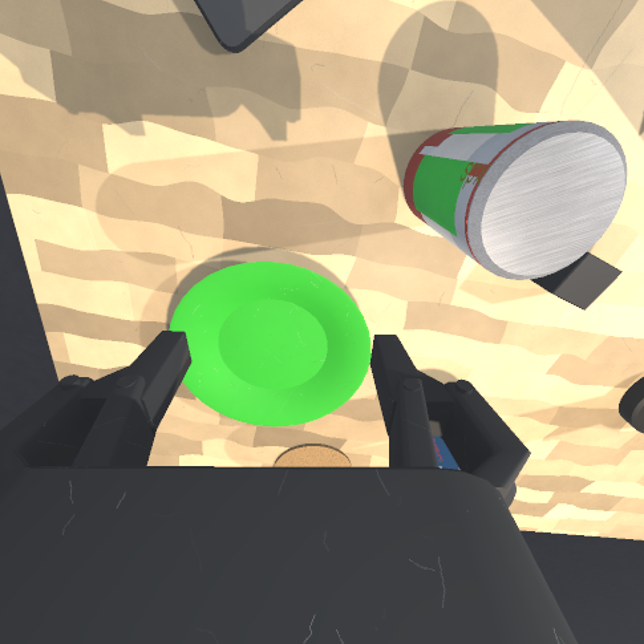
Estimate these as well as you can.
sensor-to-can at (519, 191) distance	13.2 cm
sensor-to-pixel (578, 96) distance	21.9 cm
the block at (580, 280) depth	24.7 cm
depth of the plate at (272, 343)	30.7 cm
